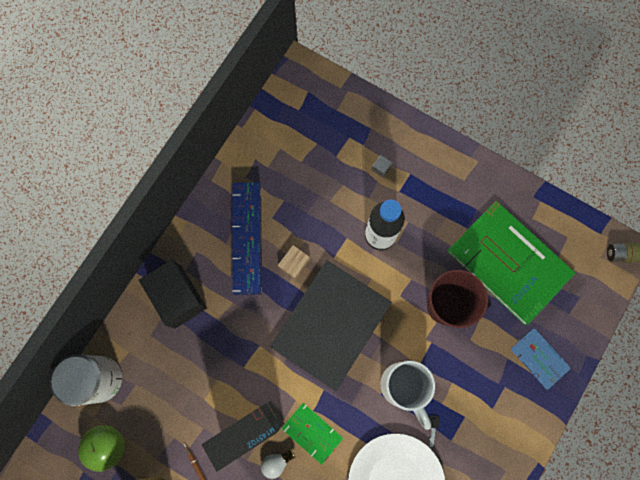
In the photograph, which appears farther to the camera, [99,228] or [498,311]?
[99,228]

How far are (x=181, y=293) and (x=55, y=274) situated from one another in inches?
39.96

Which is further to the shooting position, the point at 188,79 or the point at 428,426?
the point at 188,79

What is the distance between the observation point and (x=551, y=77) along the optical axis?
1.954m

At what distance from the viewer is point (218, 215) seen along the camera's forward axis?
108.5 centimetres

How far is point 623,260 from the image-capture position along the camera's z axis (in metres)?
1.039

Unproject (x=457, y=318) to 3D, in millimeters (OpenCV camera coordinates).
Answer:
(227, 130, 1040)

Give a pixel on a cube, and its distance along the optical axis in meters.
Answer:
[381,166], 1.076 meters

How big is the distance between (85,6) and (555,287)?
1.713 metres

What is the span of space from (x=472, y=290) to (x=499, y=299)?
3.44 inches

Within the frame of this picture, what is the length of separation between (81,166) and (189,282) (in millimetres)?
1051

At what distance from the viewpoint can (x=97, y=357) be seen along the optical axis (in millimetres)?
970

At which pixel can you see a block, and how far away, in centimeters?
[294,262], 104.2 centimeters

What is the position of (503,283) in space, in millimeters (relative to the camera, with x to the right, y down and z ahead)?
(304, 72, 1042)

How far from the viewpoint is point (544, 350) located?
3.388 ft

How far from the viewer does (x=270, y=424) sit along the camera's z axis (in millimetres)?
852

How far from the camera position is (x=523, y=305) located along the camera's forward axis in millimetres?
1035

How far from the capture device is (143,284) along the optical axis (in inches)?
38.86

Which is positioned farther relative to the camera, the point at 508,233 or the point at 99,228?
the point at 99,228
